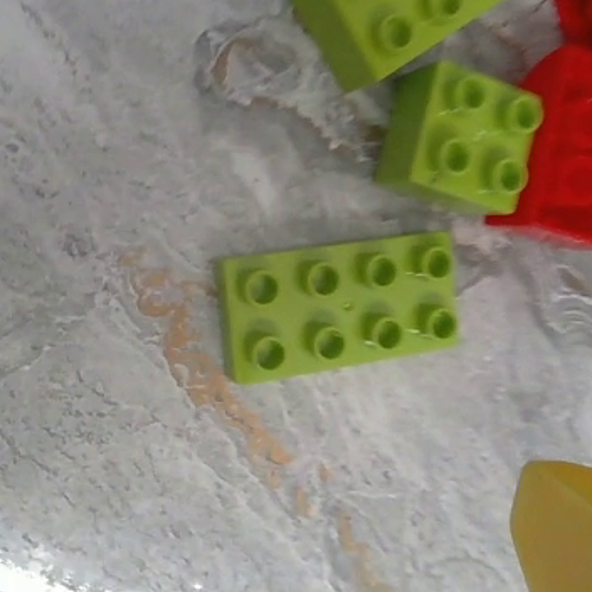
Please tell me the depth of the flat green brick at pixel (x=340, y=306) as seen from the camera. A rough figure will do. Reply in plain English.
The distance between the lens and the flat green brick at pixel (x=340, y=306) is 7 in.
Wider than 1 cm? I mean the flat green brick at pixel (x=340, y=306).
yes
